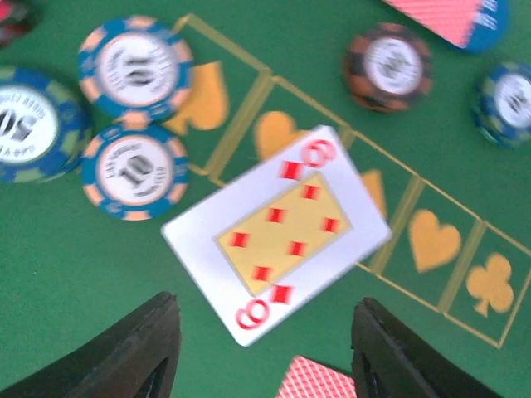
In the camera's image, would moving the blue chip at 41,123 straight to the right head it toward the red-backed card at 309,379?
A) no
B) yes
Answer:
B)
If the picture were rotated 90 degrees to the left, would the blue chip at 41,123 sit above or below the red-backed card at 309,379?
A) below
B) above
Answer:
A)
